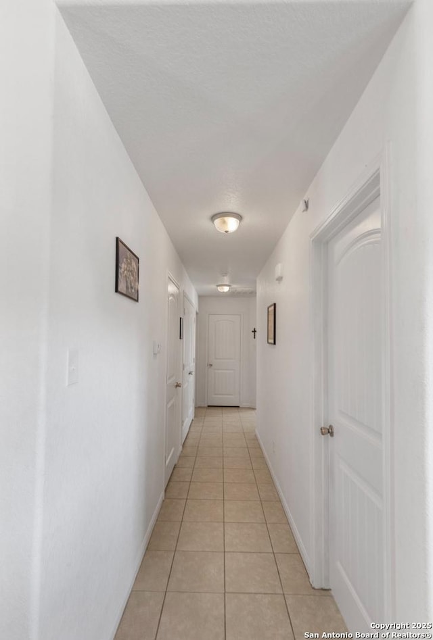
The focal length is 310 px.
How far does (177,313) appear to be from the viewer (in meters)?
3.64

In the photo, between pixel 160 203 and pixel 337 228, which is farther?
pixel 160 203

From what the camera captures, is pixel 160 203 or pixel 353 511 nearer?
pixel 353 511

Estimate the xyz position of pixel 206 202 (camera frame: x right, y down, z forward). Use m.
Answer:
(-0.07, -0.84, 2.23)

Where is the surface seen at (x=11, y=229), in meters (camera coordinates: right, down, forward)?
(-0.49, -0.22, 0.75)

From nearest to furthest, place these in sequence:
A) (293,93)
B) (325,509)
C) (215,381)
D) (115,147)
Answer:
1. (293,93)
2. (115,147)
3. (325,509)
4. (215,381)

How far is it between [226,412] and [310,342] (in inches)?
184

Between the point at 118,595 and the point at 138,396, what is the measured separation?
37.4 inches

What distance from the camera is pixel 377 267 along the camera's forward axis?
1.26 meters

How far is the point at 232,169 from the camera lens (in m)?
1.80

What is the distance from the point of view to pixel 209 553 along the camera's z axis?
2.04 metres

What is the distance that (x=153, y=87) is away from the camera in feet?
3.96

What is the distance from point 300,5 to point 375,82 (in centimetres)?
38

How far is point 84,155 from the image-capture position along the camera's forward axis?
114 centimetres

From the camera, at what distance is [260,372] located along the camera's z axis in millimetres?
4355

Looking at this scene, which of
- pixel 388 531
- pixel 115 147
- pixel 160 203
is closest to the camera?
pixel 388 531

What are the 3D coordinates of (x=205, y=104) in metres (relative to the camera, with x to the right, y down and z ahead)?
(-0.05, -0.89, 1.29)

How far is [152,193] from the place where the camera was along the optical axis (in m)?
2.11

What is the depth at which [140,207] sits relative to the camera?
1.93 meters

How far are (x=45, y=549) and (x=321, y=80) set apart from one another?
1.79m

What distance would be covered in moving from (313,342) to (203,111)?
1.31 metres

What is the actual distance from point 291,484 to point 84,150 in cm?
249

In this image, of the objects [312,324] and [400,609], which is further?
[312,324]
